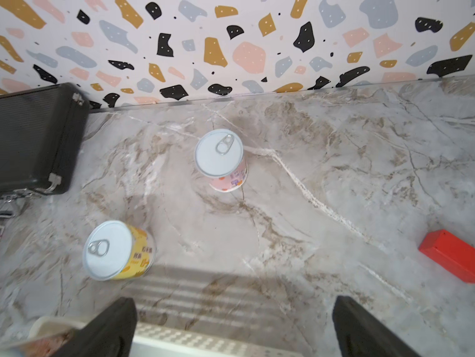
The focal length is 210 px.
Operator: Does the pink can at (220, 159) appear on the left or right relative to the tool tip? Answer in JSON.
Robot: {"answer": "left"}
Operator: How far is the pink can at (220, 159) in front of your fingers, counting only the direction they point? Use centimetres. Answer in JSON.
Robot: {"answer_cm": 23.1}
